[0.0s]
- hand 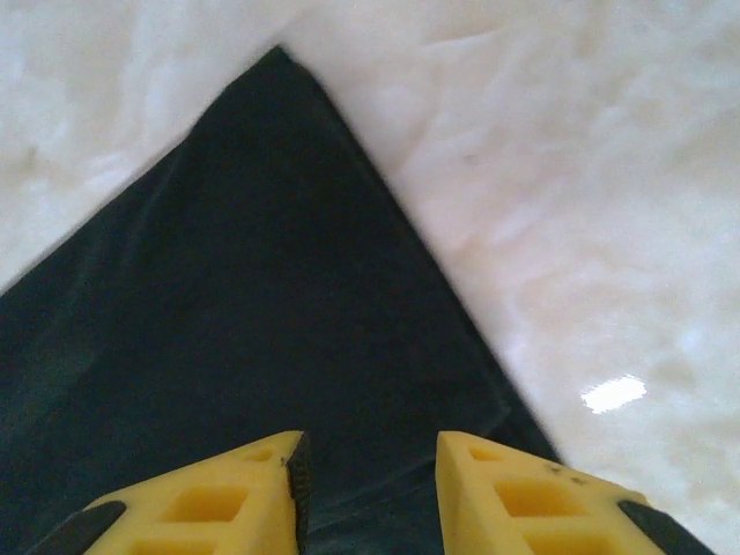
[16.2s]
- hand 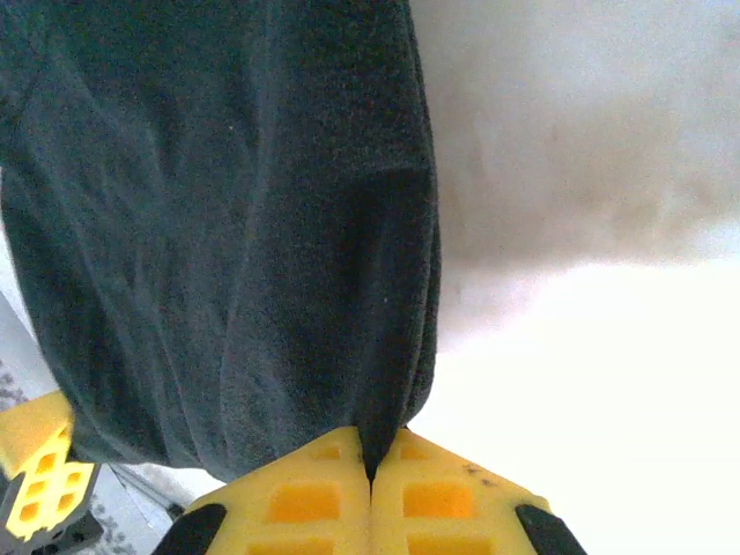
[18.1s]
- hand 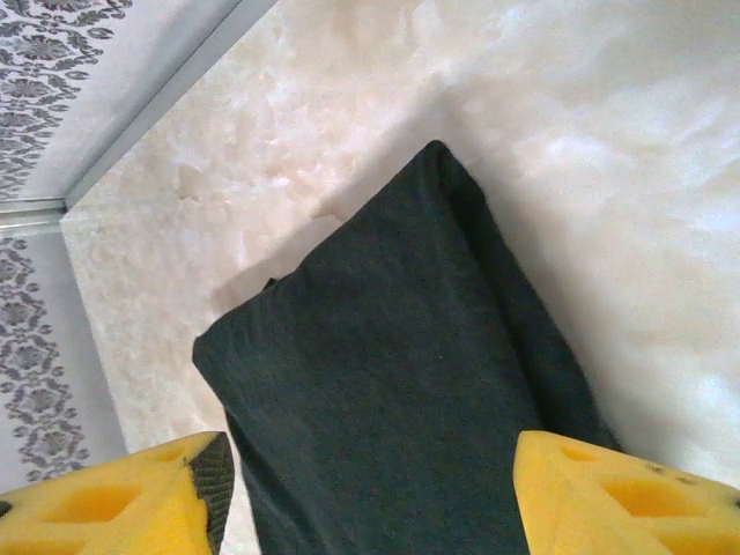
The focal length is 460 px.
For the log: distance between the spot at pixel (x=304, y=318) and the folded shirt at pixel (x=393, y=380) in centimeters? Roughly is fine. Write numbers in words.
six centimetres

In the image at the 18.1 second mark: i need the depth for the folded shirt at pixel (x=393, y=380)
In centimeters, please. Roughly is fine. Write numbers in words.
twenty centimetres

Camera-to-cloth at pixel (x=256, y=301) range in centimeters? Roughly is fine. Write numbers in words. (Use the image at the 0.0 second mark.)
sixteen centimetres

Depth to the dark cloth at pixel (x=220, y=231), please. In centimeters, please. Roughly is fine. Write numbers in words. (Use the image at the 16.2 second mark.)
fifteen centimetres

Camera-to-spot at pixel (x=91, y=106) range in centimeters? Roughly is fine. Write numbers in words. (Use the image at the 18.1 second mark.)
thirty-eight centimetres

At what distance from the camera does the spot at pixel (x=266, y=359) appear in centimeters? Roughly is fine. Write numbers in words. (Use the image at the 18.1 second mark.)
twenty-six centimetres

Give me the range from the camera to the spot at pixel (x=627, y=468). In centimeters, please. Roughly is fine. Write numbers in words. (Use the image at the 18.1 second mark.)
seven centimetres

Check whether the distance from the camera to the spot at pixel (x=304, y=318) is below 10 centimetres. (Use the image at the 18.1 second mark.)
no

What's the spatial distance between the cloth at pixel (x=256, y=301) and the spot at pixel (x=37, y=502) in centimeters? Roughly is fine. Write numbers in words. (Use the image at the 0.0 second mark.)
fourteen centimetres

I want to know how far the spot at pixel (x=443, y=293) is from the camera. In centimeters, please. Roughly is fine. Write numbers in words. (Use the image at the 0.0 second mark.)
sixteen centimetres

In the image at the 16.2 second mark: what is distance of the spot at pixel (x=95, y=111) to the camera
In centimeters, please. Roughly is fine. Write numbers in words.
seventeen centimetres

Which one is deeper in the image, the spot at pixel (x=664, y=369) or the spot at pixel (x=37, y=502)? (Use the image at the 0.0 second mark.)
the spot at pixel (x=37, y=502)

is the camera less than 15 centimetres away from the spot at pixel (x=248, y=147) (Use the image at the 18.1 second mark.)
no

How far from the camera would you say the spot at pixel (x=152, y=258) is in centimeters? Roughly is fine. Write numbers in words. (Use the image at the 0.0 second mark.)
seventeen centimetres

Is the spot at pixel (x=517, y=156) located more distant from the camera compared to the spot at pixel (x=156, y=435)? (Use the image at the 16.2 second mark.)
no

